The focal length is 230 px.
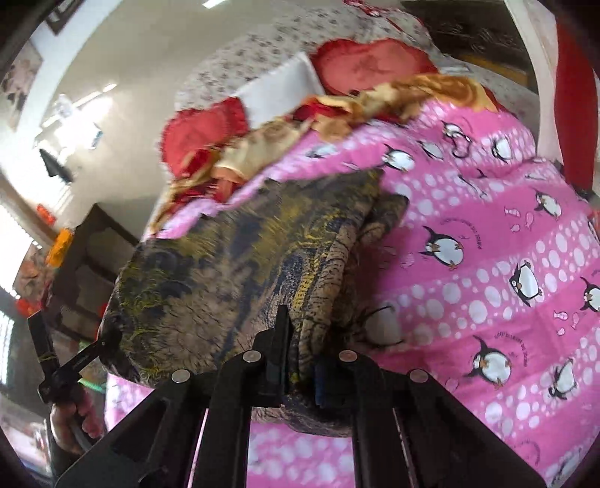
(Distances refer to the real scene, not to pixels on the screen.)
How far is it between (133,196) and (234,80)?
1157 mm

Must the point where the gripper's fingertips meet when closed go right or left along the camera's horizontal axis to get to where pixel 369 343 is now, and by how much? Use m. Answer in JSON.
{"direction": "right", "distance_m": 0.059}

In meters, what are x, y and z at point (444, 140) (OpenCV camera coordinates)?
(0.252, -0.196, 0.313)

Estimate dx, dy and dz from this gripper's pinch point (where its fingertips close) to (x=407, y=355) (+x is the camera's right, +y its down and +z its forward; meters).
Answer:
(0.090, 0.052, 0.040)

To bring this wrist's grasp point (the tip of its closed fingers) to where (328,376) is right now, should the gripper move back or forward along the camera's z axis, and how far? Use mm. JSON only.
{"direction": "back", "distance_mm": 55}

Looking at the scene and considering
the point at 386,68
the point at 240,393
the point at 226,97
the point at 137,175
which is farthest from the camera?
the point at 137,175

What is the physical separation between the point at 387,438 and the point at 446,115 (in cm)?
48.4

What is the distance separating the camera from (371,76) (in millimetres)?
552

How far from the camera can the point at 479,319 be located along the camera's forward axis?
0.521 feet

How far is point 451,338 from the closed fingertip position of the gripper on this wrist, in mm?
146

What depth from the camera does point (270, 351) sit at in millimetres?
85

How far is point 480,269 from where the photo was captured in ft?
0.56

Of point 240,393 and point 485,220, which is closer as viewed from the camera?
point 240,393

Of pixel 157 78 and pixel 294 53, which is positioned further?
pixel 157 78

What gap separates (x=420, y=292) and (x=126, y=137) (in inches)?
59.76

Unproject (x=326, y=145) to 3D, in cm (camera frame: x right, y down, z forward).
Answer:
(4.0, -16.6, 33.0)

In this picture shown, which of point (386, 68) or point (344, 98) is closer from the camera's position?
point (344, 98)

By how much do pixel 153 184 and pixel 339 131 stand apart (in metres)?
1.37

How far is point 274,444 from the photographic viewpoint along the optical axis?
0.17 metres

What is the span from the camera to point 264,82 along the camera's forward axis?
0.62 meters

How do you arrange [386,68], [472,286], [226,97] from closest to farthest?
[472,286], [386,68], [226,97]

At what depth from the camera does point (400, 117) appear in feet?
1.25

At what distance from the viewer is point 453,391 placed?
142mm

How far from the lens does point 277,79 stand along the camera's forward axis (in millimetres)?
607

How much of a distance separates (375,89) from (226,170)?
0.35 meters

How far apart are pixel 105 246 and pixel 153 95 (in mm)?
1445

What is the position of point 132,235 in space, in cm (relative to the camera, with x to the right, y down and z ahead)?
(-143.2, -14.7, 158.6)
